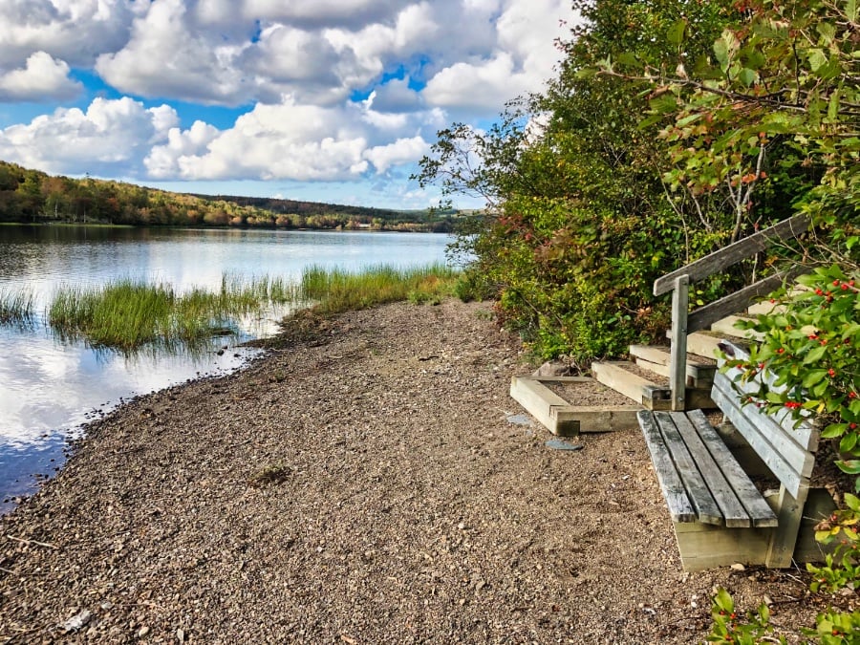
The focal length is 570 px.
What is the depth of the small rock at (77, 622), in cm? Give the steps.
Edges: (63, 629), (92, 613)
Real size ≈ 17.0 cm
Size in the image = √((92 - 63)² + (629 - 613)²) = 33 px
Distance = focal length × real size / size in the image = 570 × 17.0 / 33 = 293.6 cm
